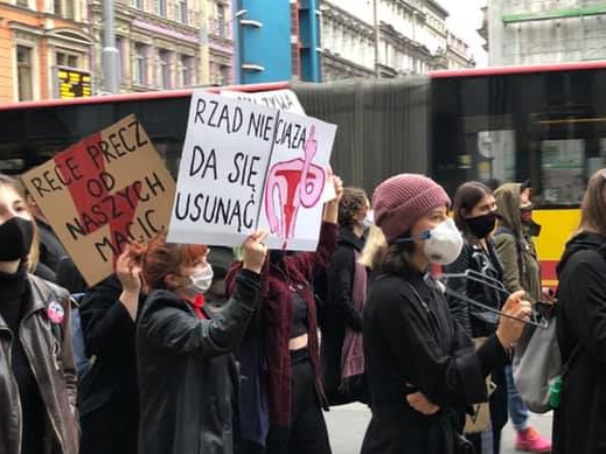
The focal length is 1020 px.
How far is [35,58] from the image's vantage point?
3702 centimetres

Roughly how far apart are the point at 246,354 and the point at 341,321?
1445mm

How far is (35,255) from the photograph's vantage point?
10.6ft

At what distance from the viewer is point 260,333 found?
431 centimetres

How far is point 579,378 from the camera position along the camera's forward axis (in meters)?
3.75

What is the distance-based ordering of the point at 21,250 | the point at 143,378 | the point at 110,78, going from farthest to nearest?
the point at 110,78, the point at 143,378, the point at 21,250

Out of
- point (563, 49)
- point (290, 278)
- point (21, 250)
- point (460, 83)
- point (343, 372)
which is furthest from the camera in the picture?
point (563, 49)

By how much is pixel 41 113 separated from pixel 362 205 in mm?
9218

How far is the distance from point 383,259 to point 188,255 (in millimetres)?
795

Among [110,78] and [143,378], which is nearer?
[143,378]

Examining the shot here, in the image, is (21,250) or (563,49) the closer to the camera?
(21,250)

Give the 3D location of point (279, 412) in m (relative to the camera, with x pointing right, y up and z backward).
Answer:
(-0.10, -0.77, -4.23)

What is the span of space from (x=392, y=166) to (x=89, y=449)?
9.39 metres

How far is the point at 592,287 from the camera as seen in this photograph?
372 cm

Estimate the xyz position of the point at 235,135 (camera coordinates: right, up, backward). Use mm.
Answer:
(-260, 350, -3926)

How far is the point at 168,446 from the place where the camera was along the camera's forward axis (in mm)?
3563

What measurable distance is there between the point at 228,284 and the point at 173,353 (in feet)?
2.88

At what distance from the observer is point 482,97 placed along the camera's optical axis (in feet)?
42.3

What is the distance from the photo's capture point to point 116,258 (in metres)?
4.23

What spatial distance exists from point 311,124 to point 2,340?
1.83 metres

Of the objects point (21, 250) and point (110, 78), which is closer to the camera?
point (21, 250)

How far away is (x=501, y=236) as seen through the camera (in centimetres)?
676

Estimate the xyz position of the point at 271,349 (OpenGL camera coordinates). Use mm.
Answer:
(-131, -511, -4252)
